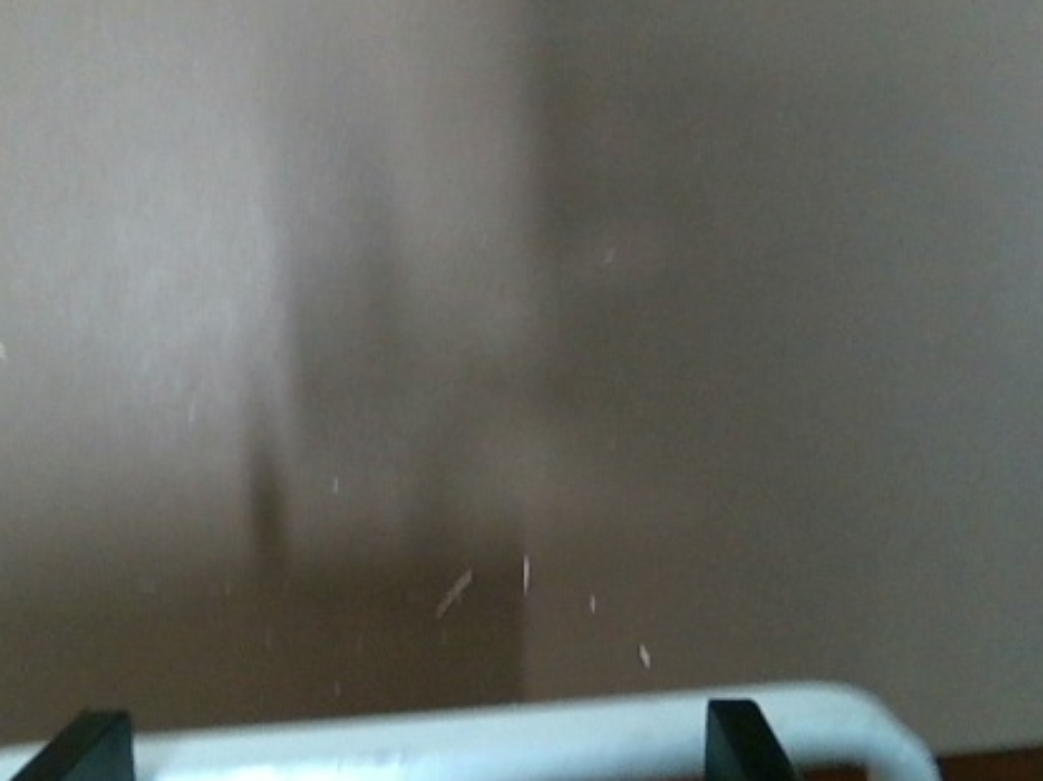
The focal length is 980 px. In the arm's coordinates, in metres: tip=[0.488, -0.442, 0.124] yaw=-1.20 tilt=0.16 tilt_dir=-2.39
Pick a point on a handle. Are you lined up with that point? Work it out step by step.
Handle: pixel (500, 744)
Where the gripper would land: (420, 740)
Gap right in the image ≈ 0.014 m
Gap up in the image ≈ 0.000 m
Image right, in the arm's axes = (cos(yaw), sin(yaw)) = (cos(-1.20), sin(-1.20)) = (0.362, -0.932)
Image up, in the arm's axes = (-sin(yaw), cos(yaw)) = (0.932, 0.362)
Move = gap right · image right + gap up · image up = 0.014 · (0.362, -0.932) + 0.000 · (0.932, 0.362) = (0.005, -0.013) m
New position = tip + move = (0.488, -0.442) + (0.005, -0.013) = (0.493, -0.455) m
Length of the move = √(0.005² + (-0.013)²) = 0.014 m
Lined up (within 0.02 m)? 0.014 < 0.02, so yes
